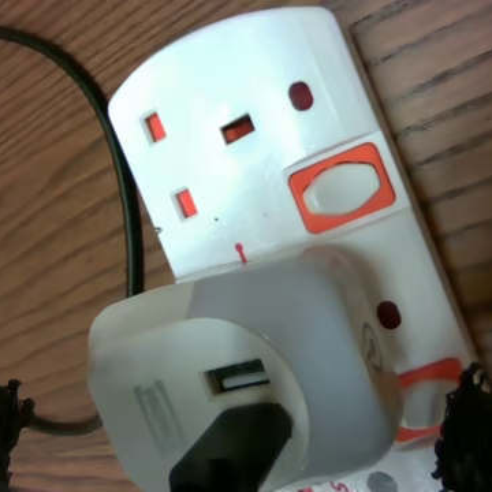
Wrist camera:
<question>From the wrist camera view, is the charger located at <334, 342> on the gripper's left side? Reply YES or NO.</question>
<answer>NO</answer>
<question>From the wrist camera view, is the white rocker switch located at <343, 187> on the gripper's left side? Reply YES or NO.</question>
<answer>NO</answer>
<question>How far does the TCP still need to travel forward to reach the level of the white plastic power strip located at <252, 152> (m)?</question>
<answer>The white plastic power strip located at <252, 152>: 0.036 metres.</answer>
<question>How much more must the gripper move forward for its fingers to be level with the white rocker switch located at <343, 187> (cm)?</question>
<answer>Around 2.7 centimetres to go.</answer>
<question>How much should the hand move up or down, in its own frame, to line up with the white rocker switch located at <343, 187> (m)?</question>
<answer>In the tool frame, the vertical correction needed to align with the white rocker switch located at <343, 187> is 0.040 metres up.</answer>
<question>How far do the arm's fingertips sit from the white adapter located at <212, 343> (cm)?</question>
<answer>It's 1.9 centimetres.</answer>
